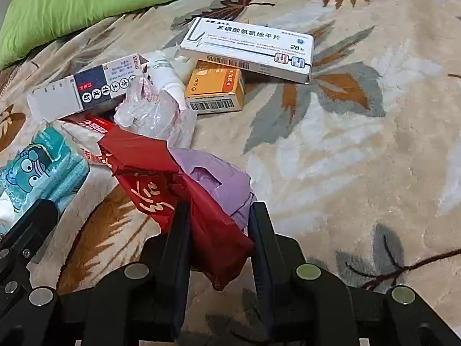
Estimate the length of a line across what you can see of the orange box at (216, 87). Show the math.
True size ~ 4.9 cm
Opposite edges: (186, 87), (243, 87)
Apparent size = 243 - 186 = 57 px
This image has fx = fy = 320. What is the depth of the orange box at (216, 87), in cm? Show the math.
Distance from the camera = focal length * true size / apparent size = 320 * 4.9 / 57 = 27.5 cm
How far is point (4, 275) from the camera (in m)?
0.108
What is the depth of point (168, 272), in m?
0.079
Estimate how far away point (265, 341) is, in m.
0.135
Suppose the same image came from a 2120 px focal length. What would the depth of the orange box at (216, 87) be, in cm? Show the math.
Distance from the camera = focal length * true size / apparent size = 2120 * 4.9 / 57 = 182.2 cm
